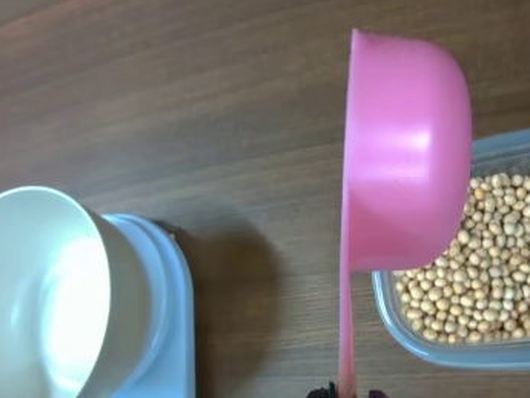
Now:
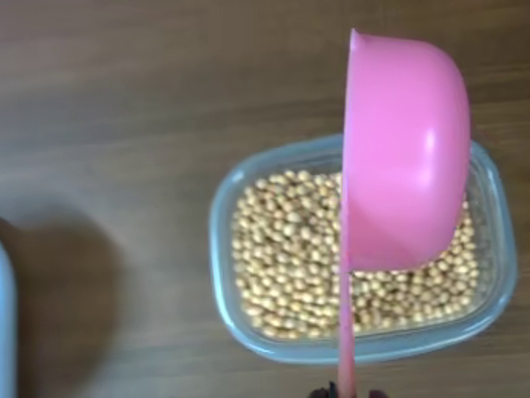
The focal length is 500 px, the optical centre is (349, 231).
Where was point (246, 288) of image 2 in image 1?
[405, 291]
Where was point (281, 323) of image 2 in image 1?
[441, 327]
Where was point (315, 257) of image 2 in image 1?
[473, 261]
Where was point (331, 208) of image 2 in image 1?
[487, 210]
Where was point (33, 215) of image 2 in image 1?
[206, 226]
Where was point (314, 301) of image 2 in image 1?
[473, 306]
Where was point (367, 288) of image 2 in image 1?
[529, 292]
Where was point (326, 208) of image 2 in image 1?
[482, 211]
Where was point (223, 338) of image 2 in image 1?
[384, 340]
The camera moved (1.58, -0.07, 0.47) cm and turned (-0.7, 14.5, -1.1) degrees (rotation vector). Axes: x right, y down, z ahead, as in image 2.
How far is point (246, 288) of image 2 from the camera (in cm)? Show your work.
Same point in image 1: (405, 291)
Lens distortion: small
Corrected for the turn = (405, 291) rotated by (0.7, -14.5, 1.1) degrees = (277, 285)
Disparity in x = 277 - 246 = 31 px
Pixels from centre = 277 - 349 = -72 px
Depth = (focal length * move right - pixels from centre * move ahead) / disparity = (500 * 1.58 - (-72) * 0.47) / 31 = (790 - (-33.84)) / 31 = 823.84 / 31 = 26.6 cm
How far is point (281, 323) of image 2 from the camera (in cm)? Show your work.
Same point in image 1: (441, 327)
Lens distortion: small
Corrected for the turn = (441, 327) rotated by (0.7, -14.5, 1.1) degrees = (312, 320)
Disparity in x = 312 - 281 = 31 px
Pixels from centre = 312 - 349 = -37 px
Depth = (focal length * move right - pixels from centre * move ahead) / disparity = (500 * 1.58 - (-37) * 0.47) / 31 = (790 - (-17.39)) / 31 = 807.39 / 31 = 26.0 cm
